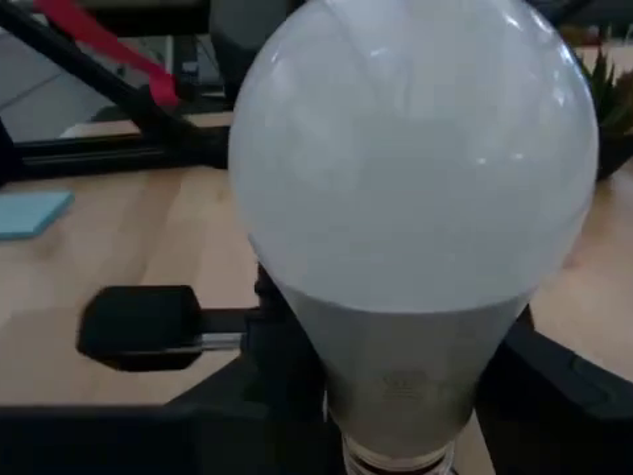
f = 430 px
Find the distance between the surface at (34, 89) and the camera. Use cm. 352.4 centimeters
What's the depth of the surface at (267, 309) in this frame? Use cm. 18.2 centimeters
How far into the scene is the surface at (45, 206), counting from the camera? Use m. 0.446 meters
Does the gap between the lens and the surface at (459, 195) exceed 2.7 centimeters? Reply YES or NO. YES
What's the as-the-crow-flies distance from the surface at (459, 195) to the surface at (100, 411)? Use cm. 4.2 centimeters
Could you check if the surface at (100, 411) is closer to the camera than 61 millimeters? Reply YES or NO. YES
